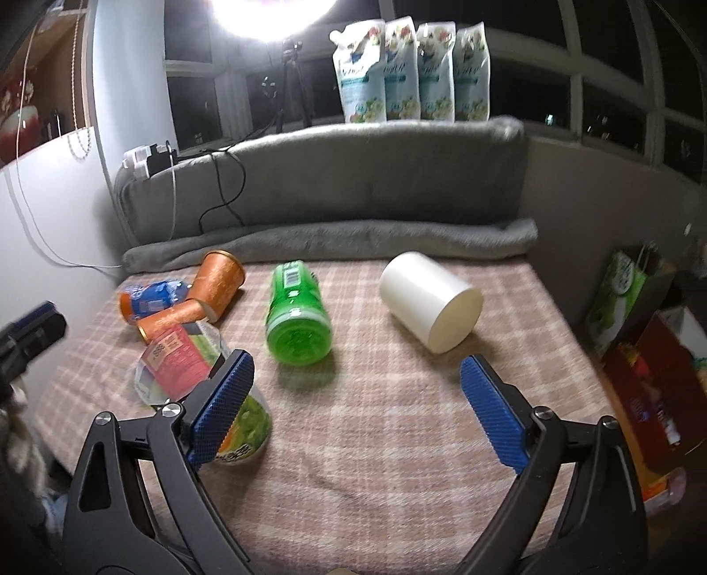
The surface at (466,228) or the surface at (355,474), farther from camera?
surface at (466,228)
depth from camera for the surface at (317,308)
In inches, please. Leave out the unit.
9.8
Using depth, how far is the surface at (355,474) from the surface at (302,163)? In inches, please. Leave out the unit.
15.7
